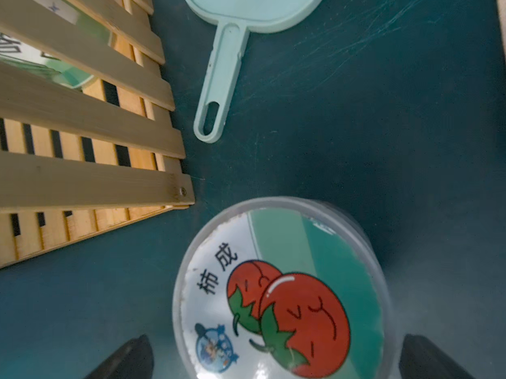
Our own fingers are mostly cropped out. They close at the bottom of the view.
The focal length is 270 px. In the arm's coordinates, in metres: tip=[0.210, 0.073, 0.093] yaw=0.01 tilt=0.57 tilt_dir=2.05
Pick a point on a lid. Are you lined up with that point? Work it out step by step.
Lid: at (281, 313)
Spot straight below the gripper: (277, 352)
Error right in the image: about 0.002 m
Error up in the image: about 0.013 m
Image right, in the arm's axes = (cos(yaw), sin(yaw)) = (cos(0.01), sin(0.01)) = (1.000, 0.010)
Image up, in the arm's axes = (-sin(yaw), cos(yaw)) = (-0.010, 1.000)
Move = error right * image right + error up * image up = 0.002 * (1.000, 0.010) + 0.013 * (-0.010, 1.000) = (0.002, 0.013) m
Target = tip + move = (0.210, 0.073) + (0.002, 0.013) = (0.212, 0.086) m
Length of the move = sqrt(0.002^2 + 0.013^2) = 0.013 m
Lined up (within 0.02 m)? 0.013 < 0.02, so yes
